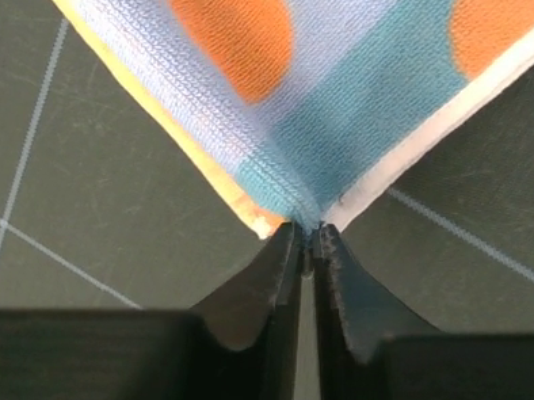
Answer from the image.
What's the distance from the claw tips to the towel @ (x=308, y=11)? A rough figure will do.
66 mm
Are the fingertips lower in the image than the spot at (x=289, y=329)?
no
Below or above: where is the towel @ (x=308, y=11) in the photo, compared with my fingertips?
above
